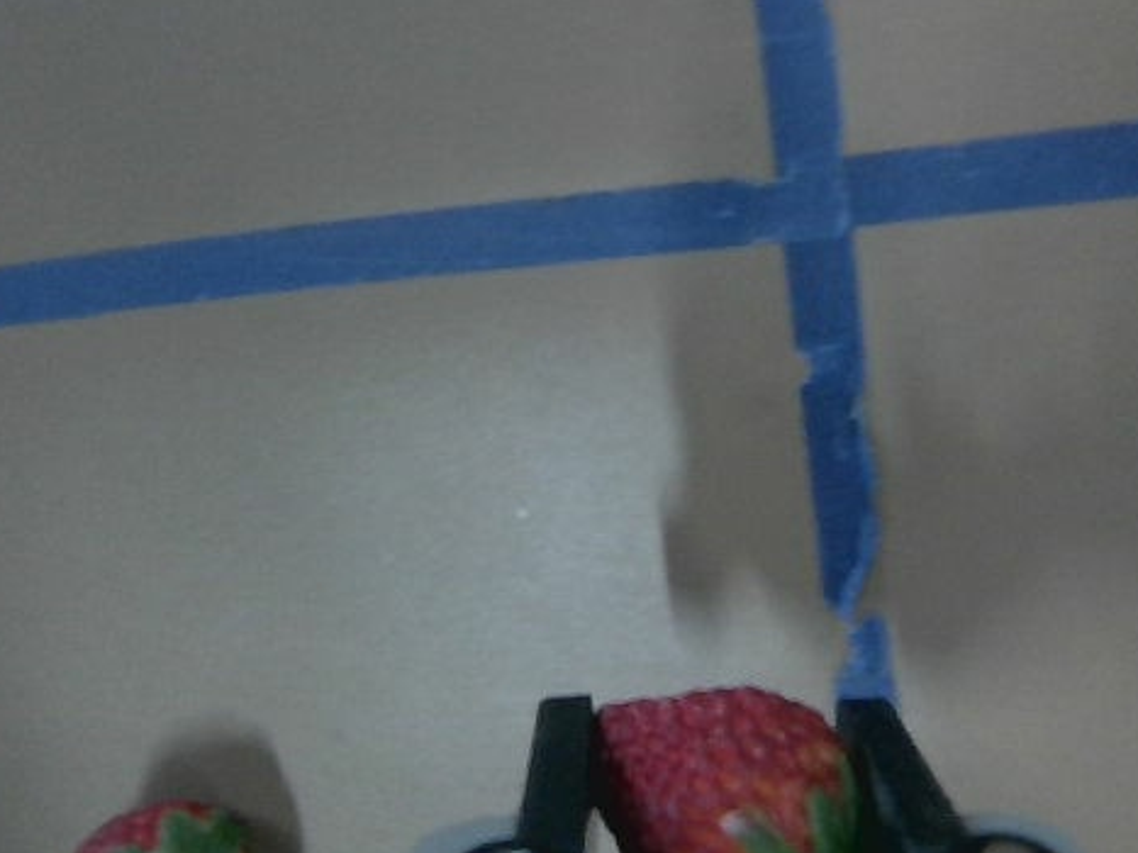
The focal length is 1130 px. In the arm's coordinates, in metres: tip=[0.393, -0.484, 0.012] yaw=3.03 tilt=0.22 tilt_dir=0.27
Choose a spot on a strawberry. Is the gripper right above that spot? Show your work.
Strawberry: pixel (722, 785)
Spot straight below the gripper: (735, 702)
Error right in the picture ≈ 0.005 m
Error up in the picture ≈ 0.019 m, after correcting for the viewing angle (in raw pixels, the point is below the landing spot)
Picture right, in the arm's axes = (cos(yaw), sin(yaw)) = (cos(3.03), sin(3.03)) = (-0.994, 0.111)
Picture up, in the arm's axes = (-sin(yaw), cos(yaw)) = (-0.111, -0.994)
Move = error right × picture right + error up × picture up = 0.005 × (-0.994, 0.111) + 0.019 × (-0.111, -0.994) = (-0.007, -0.018) m
Goal = tip + move = (0.393, -0.484) + (-0.007, -0.018) = (0.386, -0.502) m
Length of the move = √((-0.007)² + (-0.018)²) = 0.019 m
Lined up (within 0.02 m)? 0.019 < 0.02, so yes
